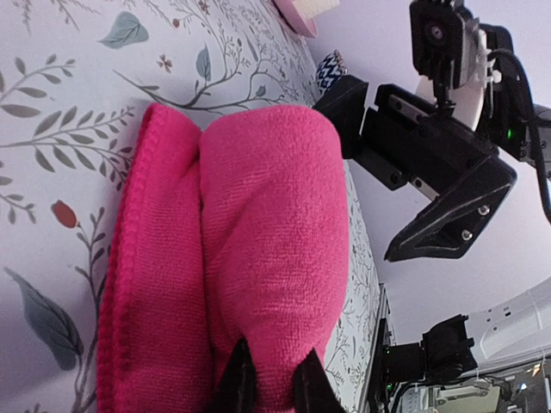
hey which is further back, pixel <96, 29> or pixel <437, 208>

Pixel <437, 208>

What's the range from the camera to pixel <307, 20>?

0.445 m

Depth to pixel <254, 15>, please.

0.272 m

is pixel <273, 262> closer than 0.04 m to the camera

No

